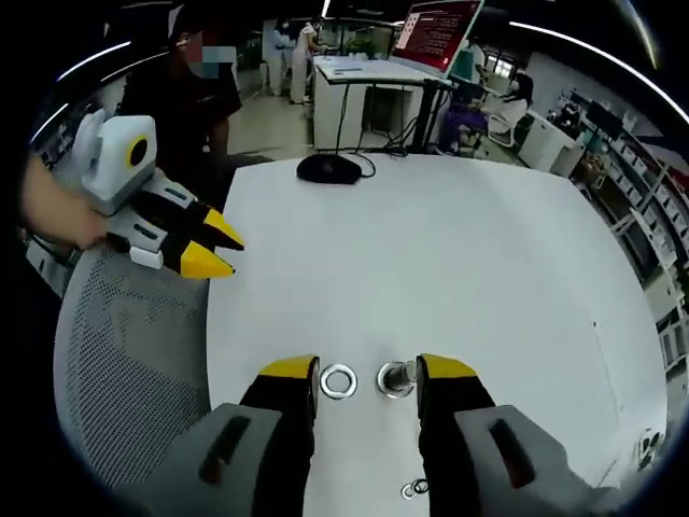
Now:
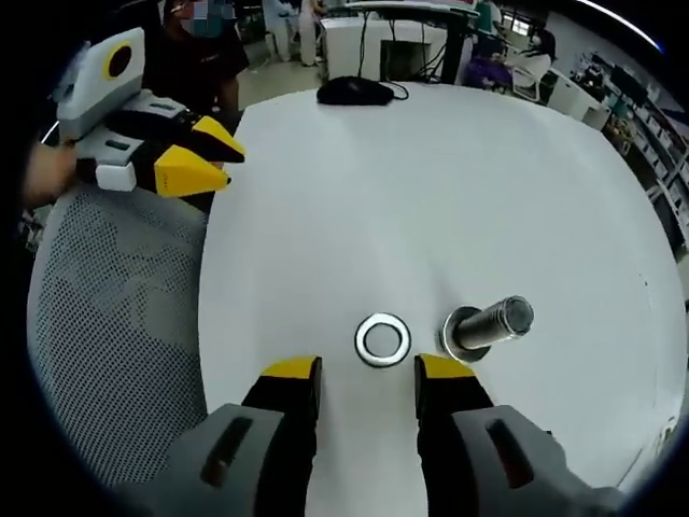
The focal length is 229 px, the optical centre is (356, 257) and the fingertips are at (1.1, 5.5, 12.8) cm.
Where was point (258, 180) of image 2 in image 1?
[251, 253]
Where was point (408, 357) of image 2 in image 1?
[357, 393]
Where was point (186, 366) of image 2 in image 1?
[191, 400]
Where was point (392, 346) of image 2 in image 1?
[345, 385]
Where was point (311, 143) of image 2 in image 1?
[291, 222]
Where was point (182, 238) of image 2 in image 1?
[188, 296]
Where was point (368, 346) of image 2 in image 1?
[329, 385]
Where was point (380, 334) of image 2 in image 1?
[337, 377]
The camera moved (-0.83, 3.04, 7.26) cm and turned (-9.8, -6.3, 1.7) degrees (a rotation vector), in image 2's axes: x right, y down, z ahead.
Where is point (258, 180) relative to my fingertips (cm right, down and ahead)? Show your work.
Match in image 1: (251, 253)
Lens distortion: too large to triangulate
Depth by eye ≈ 21.1 cm
Right of the camera ≈ -10.1 cm
Down from the camera ≈ -8.0 cm
From the fingertips = (right, down, depth) - fingertips = (-10.1, -8.0, 21.1) - (1.1, 5.5, 12.8) = (-11.2, -13.5, 8.3) cm
Between the fingers? no
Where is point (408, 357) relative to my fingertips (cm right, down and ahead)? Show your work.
Match in image 1: (357, 393)
Lens distortion: too large to triangulate
Depth by eye ≈ 13.4 cm
Right of the camera ≈ 3.3 cm
Down from the camera ≈ 6.4 cm
From the fingertips = (right, down, depth) - fingertips = (3.3, 6.4, 13.4) - (1.1, 5.5, 12.8) = (2.2, 0.9, 0.6) cm
Between the fingers? maybe
